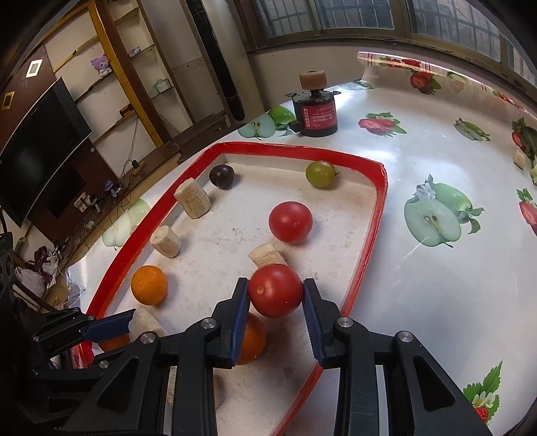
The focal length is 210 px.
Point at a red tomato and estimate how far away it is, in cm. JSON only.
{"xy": [275, 286], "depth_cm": 10.4}
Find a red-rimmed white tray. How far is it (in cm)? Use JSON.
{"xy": [265, 392], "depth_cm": 10.2}
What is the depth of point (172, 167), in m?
1.492
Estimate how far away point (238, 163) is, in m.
0.249
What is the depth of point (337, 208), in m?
0.173
